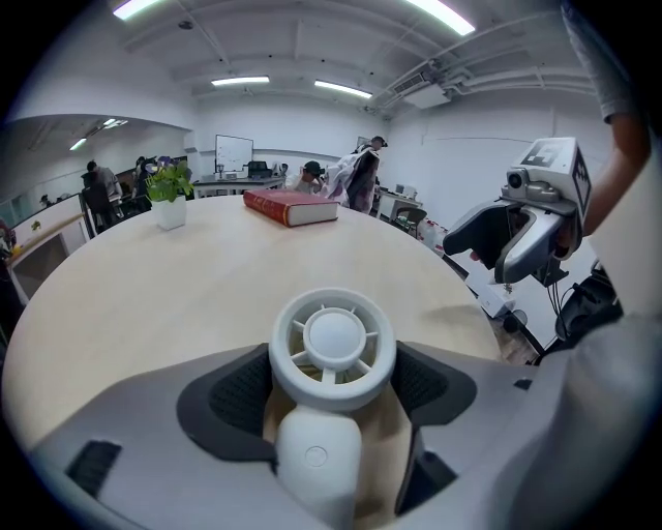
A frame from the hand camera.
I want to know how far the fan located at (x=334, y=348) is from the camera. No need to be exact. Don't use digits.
Nine centimetres
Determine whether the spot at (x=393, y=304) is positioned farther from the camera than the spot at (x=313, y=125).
No
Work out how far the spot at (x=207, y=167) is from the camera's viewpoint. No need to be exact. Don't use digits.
Three hundred fifty-eight centimetres
